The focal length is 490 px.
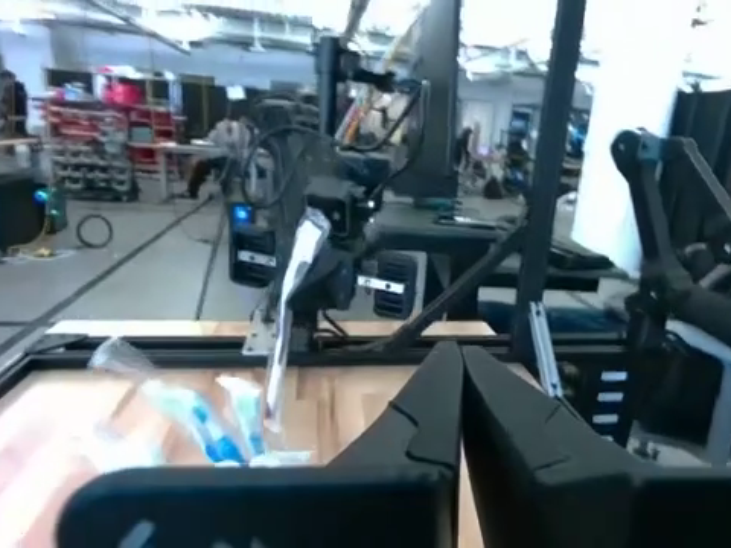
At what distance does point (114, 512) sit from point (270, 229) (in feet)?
1.53

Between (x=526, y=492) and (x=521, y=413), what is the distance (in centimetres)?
1.3

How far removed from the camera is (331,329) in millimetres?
758

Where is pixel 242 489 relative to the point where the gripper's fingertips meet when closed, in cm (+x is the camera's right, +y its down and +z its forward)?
(-3.0, -0.5, -7.2)

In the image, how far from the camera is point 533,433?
0.06m

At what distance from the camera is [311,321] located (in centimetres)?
71.8

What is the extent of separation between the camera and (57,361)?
2.165 feet

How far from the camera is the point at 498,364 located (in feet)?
0.30

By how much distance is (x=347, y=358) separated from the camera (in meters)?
0.69

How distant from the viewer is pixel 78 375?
2.131ft

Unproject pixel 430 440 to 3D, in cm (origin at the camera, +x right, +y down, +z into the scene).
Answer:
(0.9, 2.2, 6.3)

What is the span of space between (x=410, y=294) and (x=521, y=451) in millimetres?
420

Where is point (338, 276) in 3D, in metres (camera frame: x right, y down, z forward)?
(-0.023, 0.002, 0.456)

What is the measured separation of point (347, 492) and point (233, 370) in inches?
26.19

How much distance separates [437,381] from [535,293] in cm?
64.4

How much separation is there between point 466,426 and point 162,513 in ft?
0.20

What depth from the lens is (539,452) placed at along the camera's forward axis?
0.196 feet

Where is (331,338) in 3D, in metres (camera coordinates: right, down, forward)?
(-0.049, 0.097, 0.746)

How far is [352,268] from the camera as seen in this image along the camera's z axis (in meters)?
0.46
